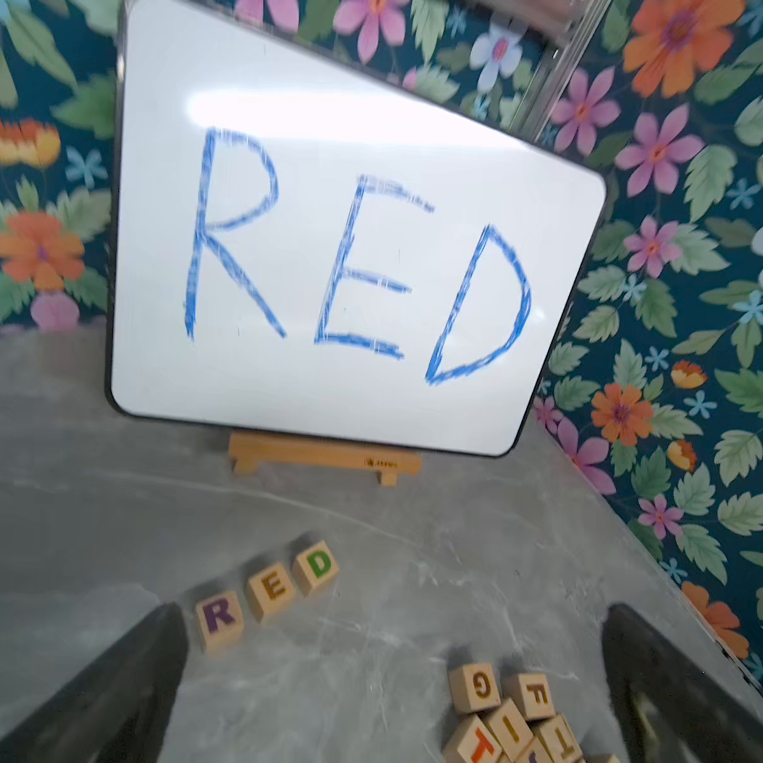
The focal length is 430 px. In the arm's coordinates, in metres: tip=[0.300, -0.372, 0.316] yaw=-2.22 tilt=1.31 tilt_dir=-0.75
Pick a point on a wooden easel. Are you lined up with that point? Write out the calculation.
Wooden easel: at (323, 458)
Going straight down, the gripper lands: below the image
Offset right in the image ≈ 0.013 m
Offset up in the image ≈ 0.227 m
Image right, in the arm's axes = (cos(yaw), sin(yaw)) = (cos(-2.22), sin(-2.22)) = (-0.605, -0.797)
Image up, in the arm's axes = (-sin(yaw), cos(yaw)) = (0.797, -0.605)
Move = offset right * image right + offset up * image up = 0.013 * (-0.605, -0.797) + 0.227 * (0.797, -0.605) = (0.173, -0.148) m
Target = tip + move = (0.300, -0.372) + (0.173, -0.148) = (0.473, -0.520) m
Length of the move = sqrt(0.173^2 + (-0.148)^2) = 0.228 m
Lined up (within 0.02 m)? 0.228 >= 0.02, so no
